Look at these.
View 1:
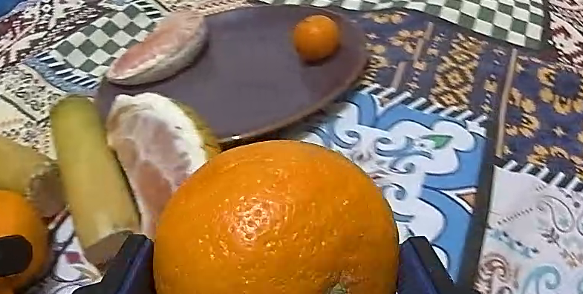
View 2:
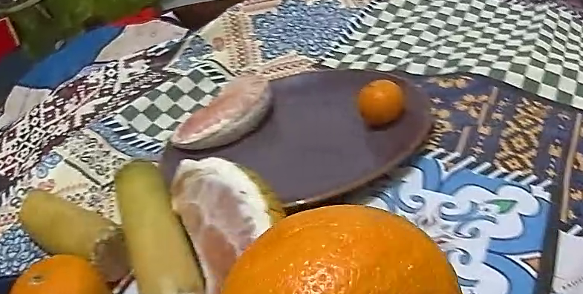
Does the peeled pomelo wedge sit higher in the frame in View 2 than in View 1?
no

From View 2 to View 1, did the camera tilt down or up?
down

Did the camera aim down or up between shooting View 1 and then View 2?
up

